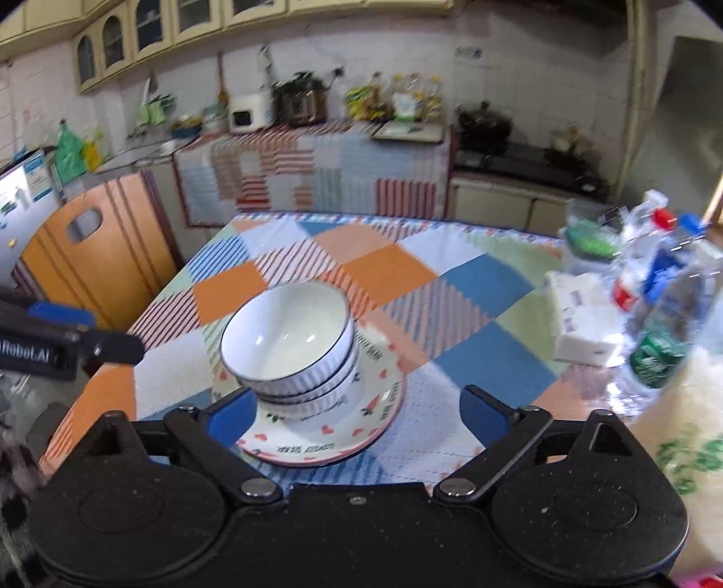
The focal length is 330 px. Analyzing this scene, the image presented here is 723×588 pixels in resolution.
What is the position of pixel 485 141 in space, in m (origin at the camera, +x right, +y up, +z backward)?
(0.569, 0.761, -1.260)

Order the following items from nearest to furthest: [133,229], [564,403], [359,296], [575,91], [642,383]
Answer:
[642,383]
[564,403]
[359,296]
[133,229]
[575,91]

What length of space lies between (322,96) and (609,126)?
1462mm

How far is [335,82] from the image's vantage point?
1405 mm

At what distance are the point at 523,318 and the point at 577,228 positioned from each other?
195 millimetres

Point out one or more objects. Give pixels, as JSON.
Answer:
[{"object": "yellowish bag", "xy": [678, 434]}]

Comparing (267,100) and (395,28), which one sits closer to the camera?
(395,28)

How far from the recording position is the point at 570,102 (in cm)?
115.0

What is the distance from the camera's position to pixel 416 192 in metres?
1.309

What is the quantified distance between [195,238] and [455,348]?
1756 mm

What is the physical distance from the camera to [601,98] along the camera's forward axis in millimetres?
1062

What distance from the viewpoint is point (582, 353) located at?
35.8 cm

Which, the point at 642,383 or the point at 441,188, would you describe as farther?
the point at 441,188

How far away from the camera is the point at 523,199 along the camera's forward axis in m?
1.193

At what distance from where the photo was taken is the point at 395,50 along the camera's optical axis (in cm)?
123.8

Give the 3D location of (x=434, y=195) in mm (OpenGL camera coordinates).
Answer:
(321, 490, -1295)

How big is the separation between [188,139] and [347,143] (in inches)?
39.08

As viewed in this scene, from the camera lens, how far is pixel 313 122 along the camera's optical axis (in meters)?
1.418
